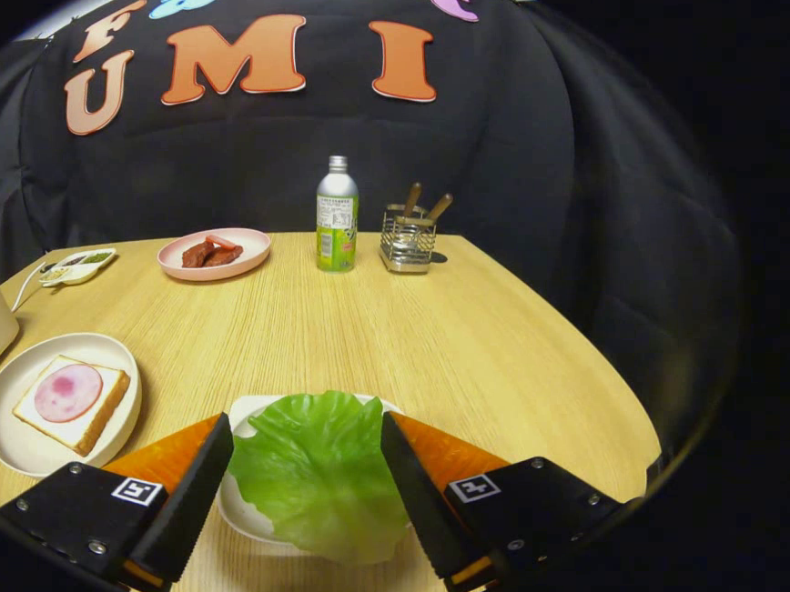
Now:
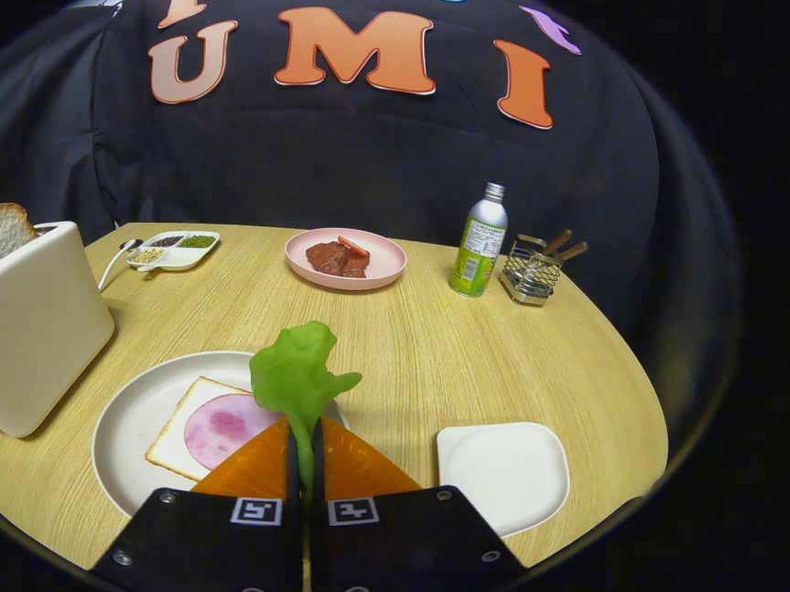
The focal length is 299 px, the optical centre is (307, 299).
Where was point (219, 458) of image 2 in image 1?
[51, 409]
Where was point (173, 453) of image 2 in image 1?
[27, 408]
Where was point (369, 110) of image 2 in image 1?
[247, 115]
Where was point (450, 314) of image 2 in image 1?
[304, 290]
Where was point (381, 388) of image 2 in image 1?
[202, 361]
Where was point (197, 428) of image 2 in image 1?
[43, 389]
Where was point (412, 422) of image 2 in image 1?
[222, 391]
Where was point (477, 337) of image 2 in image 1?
[327, 309]
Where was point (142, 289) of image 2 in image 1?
[48, 301]
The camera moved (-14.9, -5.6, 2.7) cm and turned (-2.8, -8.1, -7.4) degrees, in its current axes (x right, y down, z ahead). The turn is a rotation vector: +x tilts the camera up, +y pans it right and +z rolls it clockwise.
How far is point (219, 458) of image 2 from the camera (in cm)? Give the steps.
Same point in image 1: (51, 409)
Lens distortion: too large to triangulate
Depth by eye ~ 17.7 cm
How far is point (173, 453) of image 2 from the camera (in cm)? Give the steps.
Same point in image 1: (27, 408)
Lens distortion: too large to triangulate
Depth by eye ~ 17.5 cm
